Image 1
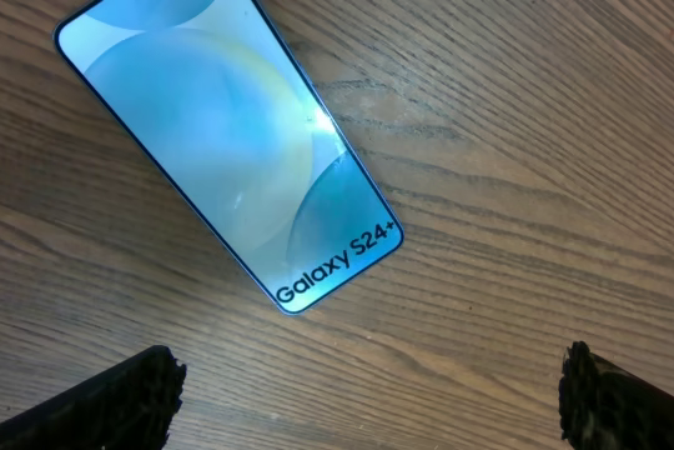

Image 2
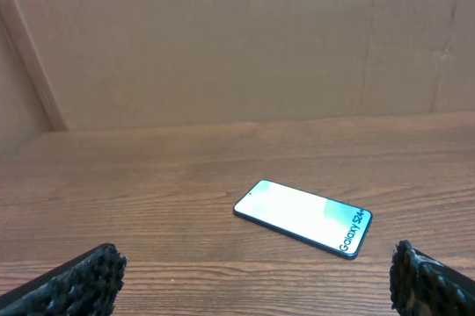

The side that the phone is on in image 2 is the right.
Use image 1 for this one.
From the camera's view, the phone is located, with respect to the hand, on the left.
